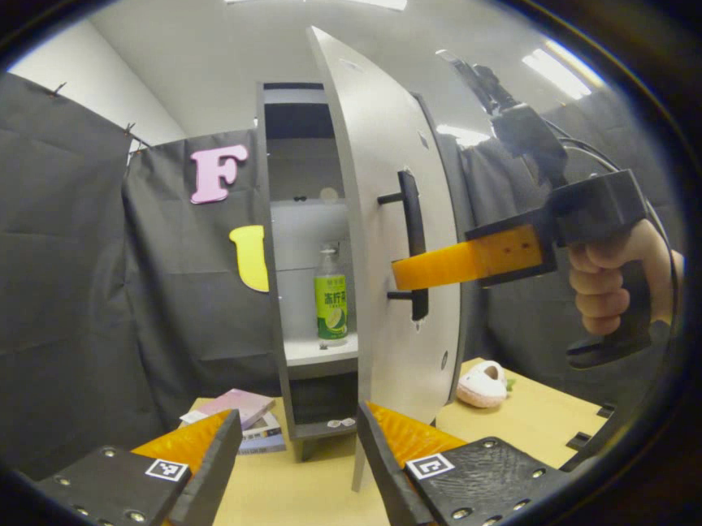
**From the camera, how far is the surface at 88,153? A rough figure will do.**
59 cm

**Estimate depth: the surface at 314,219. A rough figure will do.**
79 cm

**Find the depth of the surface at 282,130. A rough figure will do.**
67 cm

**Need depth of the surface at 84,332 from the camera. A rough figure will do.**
53 cm

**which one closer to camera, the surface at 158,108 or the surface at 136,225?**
the surface at 136,225

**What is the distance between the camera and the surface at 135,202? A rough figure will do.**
89 cm

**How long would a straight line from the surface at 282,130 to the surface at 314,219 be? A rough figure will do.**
33 cm

